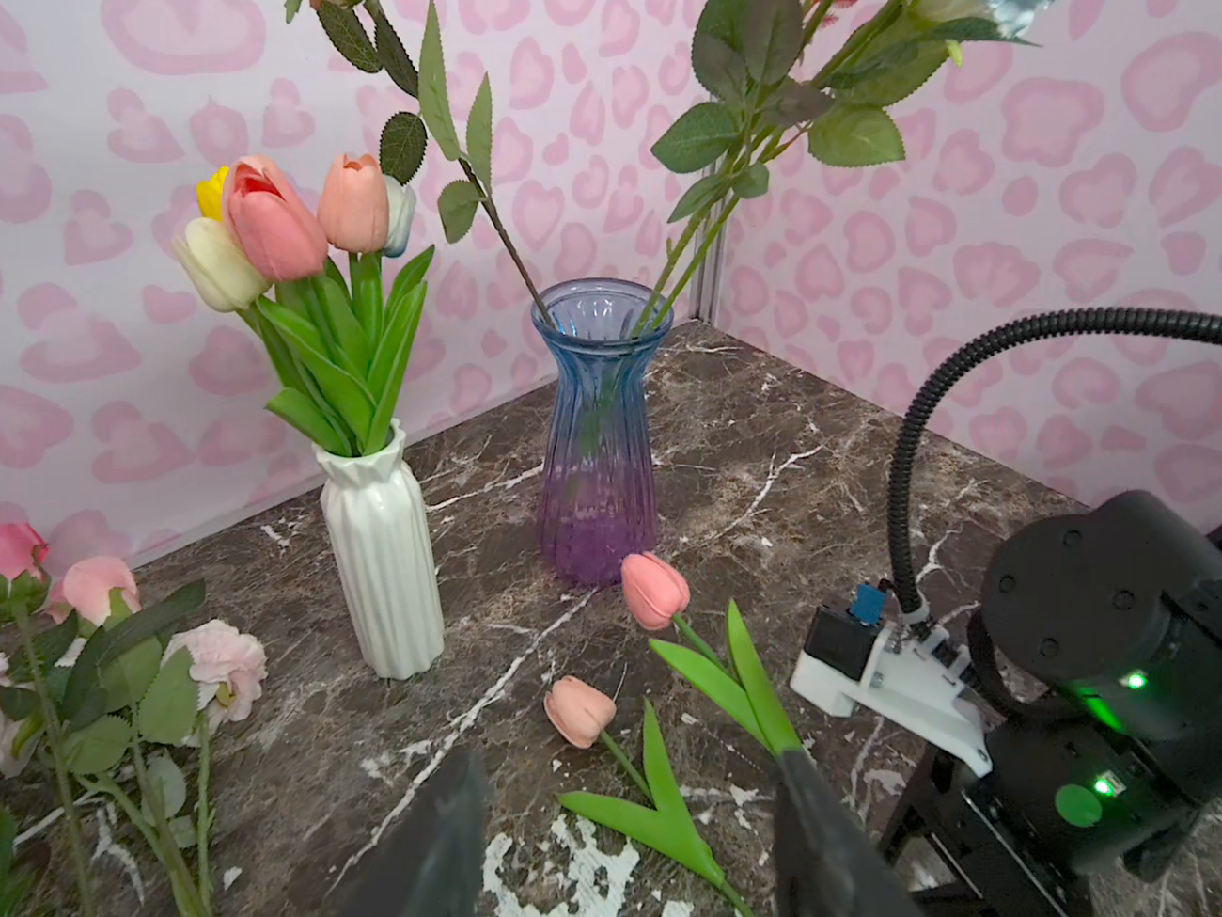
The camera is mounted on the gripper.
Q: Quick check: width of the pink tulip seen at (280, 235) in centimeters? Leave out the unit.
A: 3.0
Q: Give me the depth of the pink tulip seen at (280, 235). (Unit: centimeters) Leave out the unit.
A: 26.2
